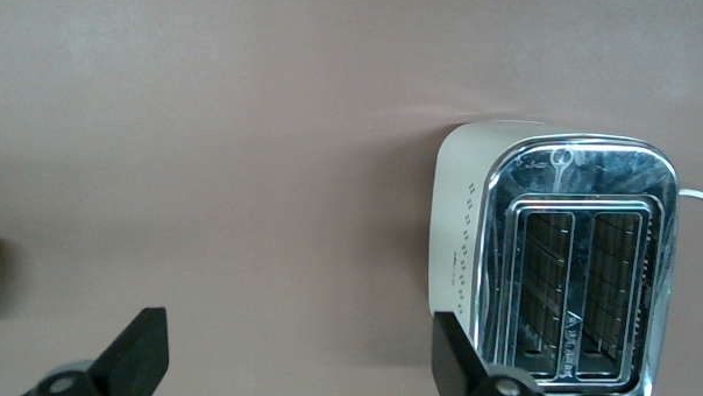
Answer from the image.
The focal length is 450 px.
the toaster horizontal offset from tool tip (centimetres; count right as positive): 18.7
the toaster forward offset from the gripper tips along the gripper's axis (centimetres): 18.8
